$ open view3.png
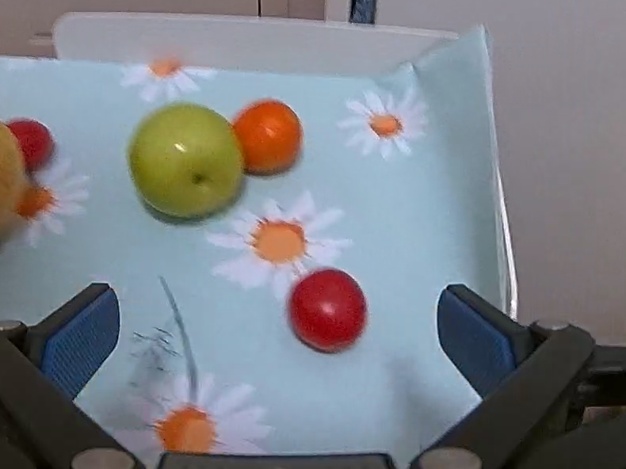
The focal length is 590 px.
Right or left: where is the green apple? left
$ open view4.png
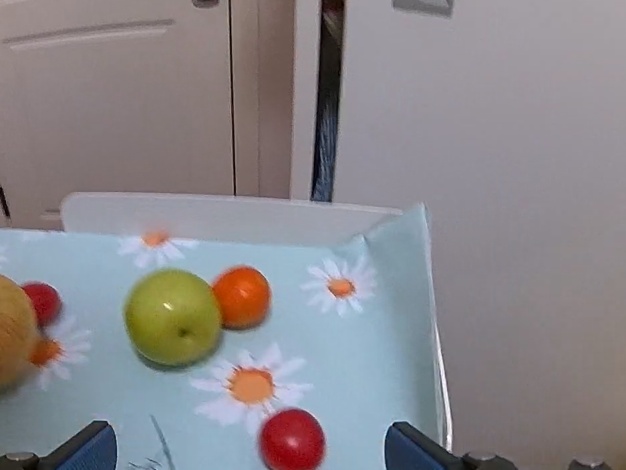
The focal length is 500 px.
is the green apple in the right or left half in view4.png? left
